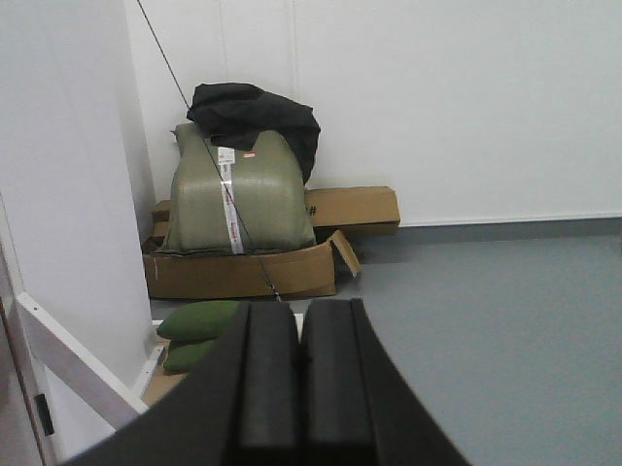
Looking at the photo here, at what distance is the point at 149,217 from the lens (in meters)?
2.429

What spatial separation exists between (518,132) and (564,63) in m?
0.367

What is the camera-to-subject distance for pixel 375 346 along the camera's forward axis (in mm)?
102

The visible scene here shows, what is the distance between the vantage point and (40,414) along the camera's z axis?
1.028 m

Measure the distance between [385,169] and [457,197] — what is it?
41.5 cm

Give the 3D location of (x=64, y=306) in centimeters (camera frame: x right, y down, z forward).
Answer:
(-55.6, 22.3, 114.3)

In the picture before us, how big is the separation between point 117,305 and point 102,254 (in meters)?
0.181

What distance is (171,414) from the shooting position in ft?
0.251

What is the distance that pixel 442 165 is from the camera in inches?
97.78

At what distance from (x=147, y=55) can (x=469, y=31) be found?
1.536 metres

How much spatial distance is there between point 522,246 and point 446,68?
1001 millimetres

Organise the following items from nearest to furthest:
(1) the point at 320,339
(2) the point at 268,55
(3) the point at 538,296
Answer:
(1) the point at 320,339 → (3) the point at 538,296 → (2) the point at 268,55

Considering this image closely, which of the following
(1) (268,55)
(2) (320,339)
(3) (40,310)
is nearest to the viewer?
(2) (320,339)

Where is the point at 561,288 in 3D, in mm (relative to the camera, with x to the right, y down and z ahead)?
(1110, 329, 2072)

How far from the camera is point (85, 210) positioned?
1262 mm

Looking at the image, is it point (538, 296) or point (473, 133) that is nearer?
point (538, 296)

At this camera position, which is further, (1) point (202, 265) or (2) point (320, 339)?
(1) point (202, 265)

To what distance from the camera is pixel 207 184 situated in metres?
2.003

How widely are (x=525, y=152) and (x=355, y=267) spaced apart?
1.090 meters

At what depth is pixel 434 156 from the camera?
2467 millimetres

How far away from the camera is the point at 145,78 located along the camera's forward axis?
238.5cm

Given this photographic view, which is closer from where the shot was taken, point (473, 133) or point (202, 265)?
point (202, 265)

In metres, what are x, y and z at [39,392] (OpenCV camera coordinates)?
(-0.553, 0.383, 1.027)
